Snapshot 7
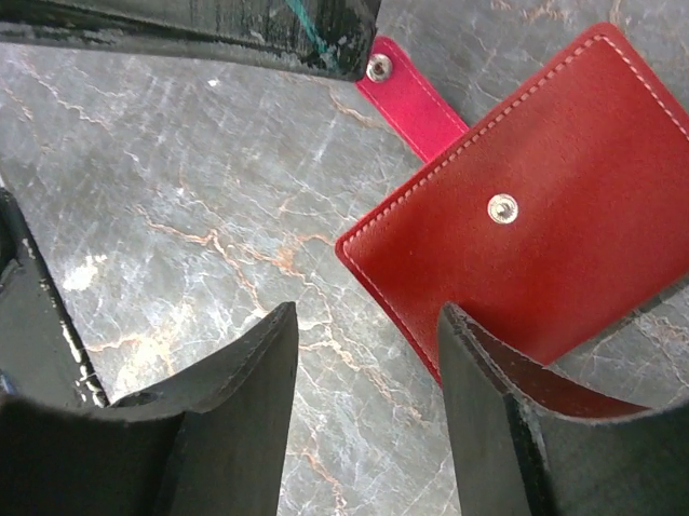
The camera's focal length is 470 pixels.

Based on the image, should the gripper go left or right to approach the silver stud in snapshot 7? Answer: Right
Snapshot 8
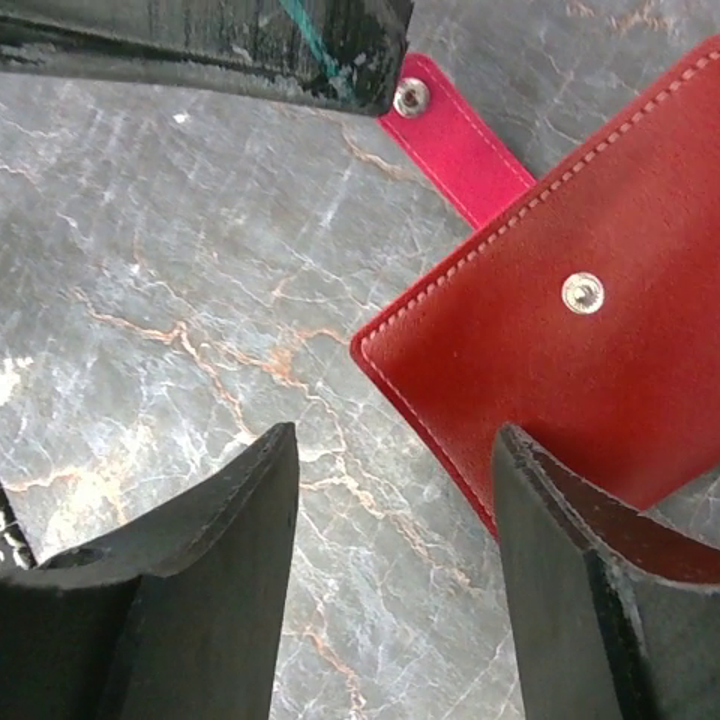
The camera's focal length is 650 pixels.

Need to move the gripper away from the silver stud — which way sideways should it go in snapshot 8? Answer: Left
